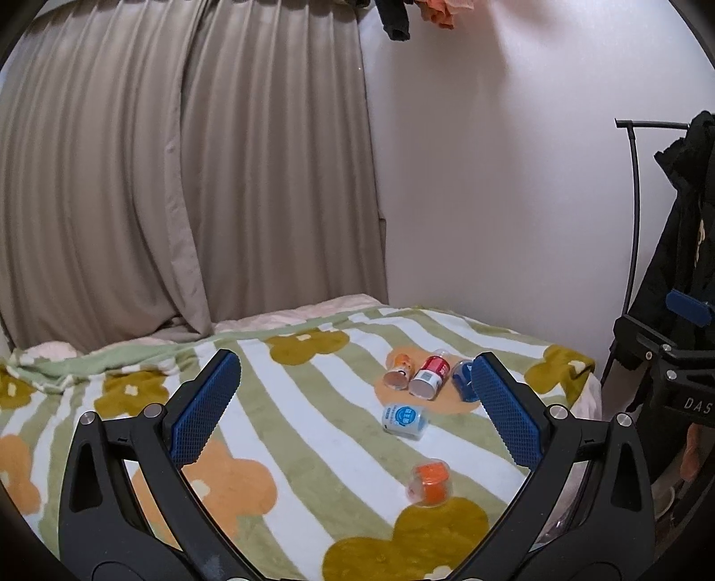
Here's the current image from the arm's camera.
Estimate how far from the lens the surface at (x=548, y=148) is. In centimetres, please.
Roughly 64.8 cm
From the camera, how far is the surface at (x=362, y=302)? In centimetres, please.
Roughly 124.5 cm
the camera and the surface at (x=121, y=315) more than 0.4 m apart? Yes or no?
Yes
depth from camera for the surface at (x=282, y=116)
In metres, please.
Roughly 1.110 m
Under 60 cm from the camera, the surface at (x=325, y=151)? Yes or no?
No
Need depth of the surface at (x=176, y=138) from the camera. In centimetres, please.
Roughly 75.8 cm
